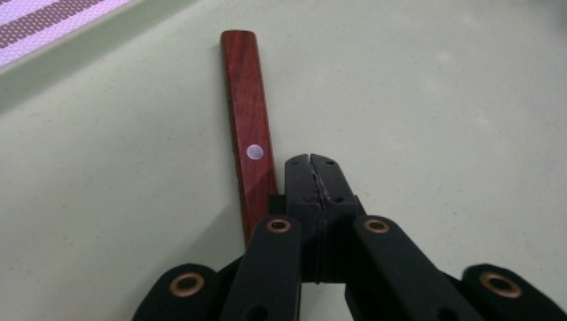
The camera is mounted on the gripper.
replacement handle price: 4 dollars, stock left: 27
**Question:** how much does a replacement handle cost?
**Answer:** a replacement handle costs 4 dollars.

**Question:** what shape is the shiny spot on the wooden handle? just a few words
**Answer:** a small round dot

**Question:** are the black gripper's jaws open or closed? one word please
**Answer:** closed

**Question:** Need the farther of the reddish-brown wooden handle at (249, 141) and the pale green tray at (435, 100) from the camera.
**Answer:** I think the pale green tray.

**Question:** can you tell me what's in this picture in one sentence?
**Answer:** a black gripper is next to a reddish-brown wooden handle on a pale surface, with a bit of purple and white striped material in the top left corner.

